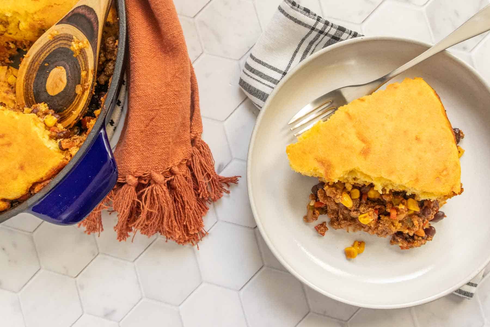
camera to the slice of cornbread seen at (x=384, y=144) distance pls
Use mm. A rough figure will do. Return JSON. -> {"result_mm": 502}
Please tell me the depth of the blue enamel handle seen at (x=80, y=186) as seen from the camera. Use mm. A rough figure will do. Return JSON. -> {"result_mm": 481}
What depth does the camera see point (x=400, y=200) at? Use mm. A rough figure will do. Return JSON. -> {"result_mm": 528}
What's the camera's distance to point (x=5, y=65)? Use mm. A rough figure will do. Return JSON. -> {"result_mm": 545}
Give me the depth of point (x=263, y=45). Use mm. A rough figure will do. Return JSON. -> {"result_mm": 566}
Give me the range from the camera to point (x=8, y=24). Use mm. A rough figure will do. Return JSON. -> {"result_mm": 517}
